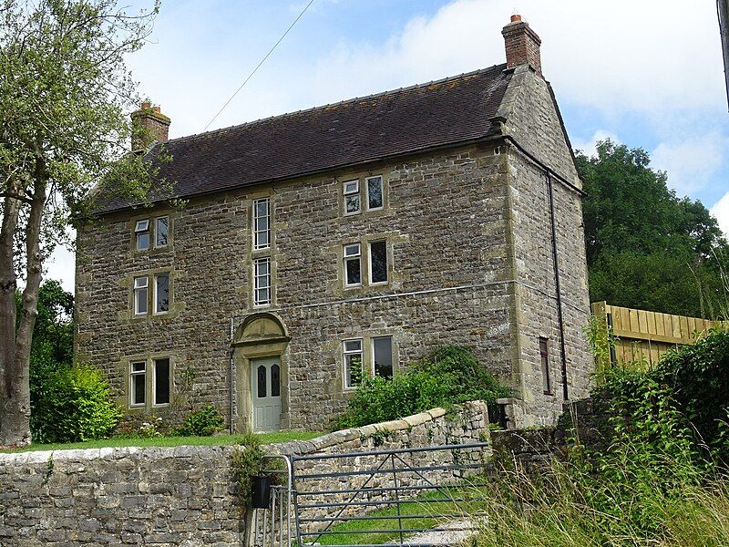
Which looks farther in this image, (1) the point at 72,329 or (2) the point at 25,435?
(1) the point at 72,329

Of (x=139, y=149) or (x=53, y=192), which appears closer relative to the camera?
(x=53, y=192)

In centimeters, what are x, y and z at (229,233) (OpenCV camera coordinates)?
(-375, -110, 2531)

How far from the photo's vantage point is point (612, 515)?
9.01 meters

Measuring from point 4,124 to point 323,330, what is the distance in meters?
8.97

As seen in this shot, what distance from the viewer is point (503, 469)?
1047 centimetres

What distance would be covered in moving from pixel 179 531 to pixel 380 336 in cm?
994

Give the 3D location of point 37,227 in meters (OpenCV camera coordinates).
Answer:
(-7.69, -1.08, 21.52)

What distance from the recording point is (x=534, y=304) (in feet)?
72.4

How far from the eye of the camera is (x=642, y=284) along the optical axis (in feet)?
125

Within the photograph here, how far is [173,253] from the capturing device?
26.1m

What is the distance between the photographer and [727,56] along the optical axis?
6.16 m

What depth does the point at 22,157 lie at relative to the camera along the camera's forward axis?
68.8 ft

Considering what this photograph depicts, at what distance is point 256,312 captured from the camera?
24391 millimetres

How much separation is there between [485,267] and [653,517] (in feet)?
43.7

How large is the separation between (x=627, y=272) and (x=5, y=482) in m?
29.5

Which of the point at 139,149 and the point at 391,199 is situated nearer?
the point at 391,199

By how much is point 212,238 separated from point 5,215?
19.1 ft

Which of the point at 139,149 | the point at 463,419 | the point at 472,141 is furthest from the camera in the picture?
the point at 139,149

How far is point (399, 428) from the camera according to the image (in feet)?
52.5

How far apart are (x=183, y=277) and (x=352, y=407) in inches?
293

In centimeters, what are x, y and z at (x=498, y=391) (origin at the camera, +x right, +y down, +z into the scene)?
(301, 264, 2048)

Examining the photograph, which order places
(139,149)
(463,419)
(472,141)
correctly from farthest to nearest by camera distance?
(139,149), (472,141), (463,419)
